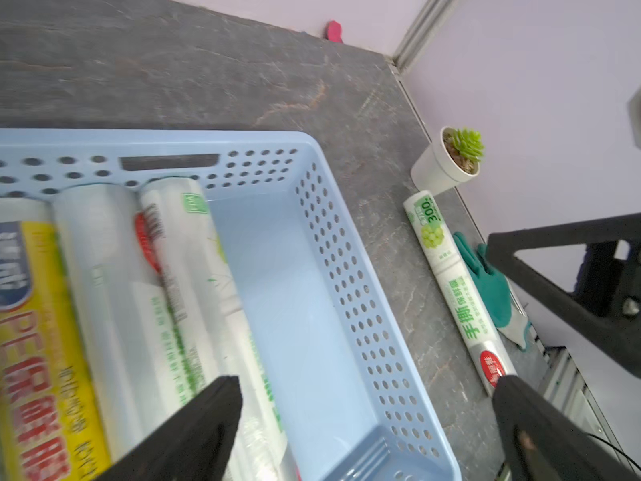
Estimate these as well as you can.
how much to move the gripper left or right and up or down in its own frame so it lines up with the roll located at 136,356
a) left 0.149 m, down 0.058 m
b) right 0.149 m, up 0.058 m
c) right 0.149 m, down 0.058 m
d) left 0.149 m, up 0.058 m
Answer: a)
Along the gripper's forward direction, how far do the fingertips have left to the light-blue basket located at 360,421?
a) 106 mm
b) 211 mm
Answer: a)
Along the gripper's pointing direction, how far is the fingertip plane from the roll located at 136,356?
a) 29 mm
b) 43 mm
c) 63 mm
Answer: c)
